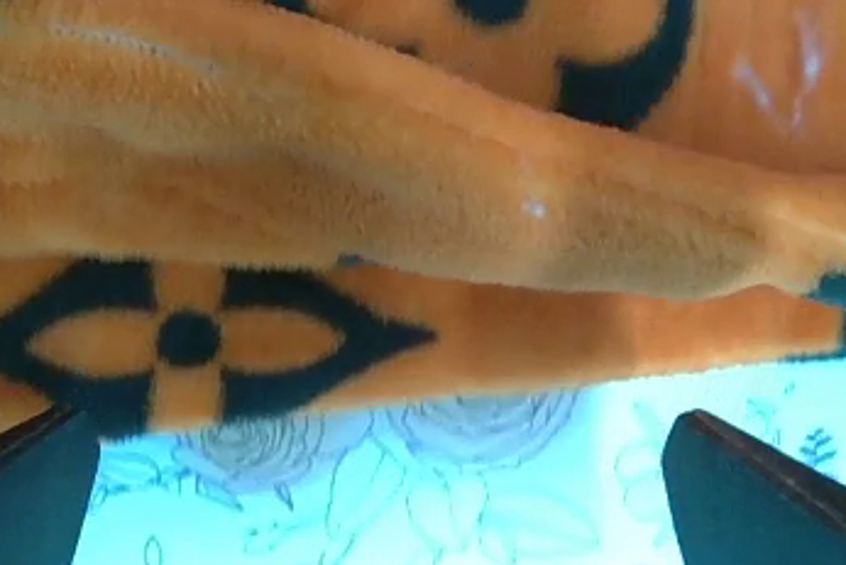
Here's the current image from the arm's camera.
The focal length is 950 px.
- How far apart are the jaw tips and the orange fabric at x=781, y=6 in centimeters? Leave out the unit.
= 8.8
